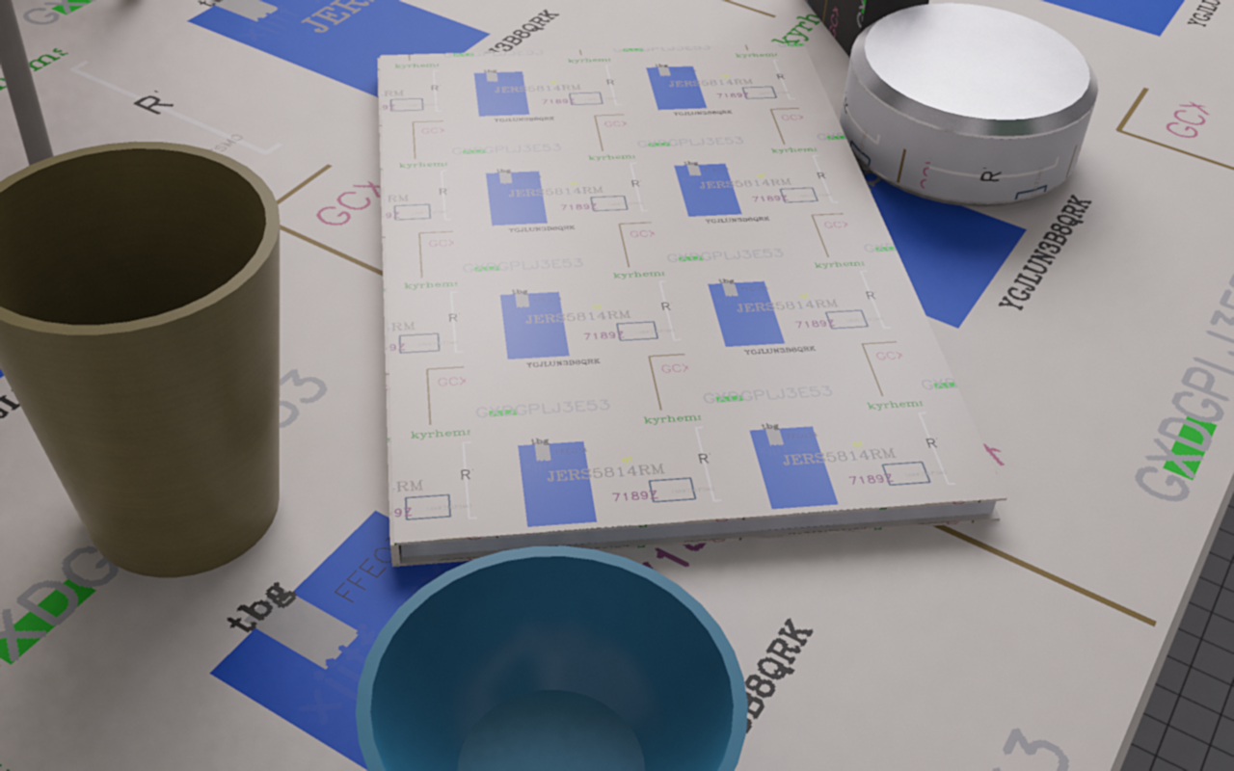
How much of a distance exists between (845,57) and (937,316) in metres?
0.16

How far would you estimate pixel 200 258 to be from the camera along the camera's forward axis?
0.35 m

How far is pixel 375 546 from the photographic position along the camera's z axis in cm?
36.6

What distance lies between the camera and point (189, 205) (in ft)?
1.13

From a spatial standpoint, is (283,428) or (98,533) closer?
(98,533)

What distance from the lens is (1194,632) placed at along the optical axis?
1.56 m

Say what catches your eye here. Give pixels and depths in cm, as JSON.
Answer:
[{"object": "can", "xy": [967, 104], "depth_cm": 47.0}]

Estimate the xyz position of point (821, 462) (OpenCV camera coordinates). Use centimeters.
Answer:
(5.5, 2.1, 38.3)

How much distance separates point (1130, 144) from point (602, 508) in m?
0.27

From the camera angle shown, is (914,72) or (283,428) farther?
(914,72)

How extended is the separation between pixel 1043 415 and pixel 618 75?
20.5 cm

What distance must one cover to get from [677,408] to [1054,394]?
4.52 inches

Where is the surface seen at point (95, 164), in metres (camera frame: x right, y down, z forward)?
(-0.122, -0.052, 0.335)

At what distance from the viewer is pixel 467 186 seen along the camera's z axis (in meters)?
0.47

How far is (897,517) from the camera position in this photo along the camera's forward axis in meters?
0.38

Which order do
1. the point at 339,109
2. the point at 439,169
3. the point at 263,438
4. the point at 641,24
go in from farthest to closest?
the point at 641,24, the point at 339,109, the point at 439,169, the point at 263,438

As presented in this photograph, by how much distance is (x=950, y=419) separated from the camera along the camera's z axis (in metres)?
0.40

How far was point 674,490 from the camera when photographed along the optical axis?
37.3 cm
